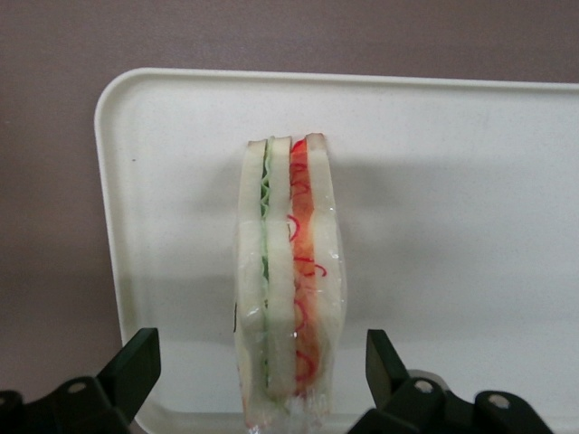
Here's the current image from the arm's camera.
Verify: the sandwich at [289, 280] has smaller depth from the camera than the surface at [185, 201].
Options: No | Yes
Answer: Yes
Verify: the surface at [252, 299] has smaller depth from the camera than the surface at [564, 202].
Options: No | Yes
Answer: Yes
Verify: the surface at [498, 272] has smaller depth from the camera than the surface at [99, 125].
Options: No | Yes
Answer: No
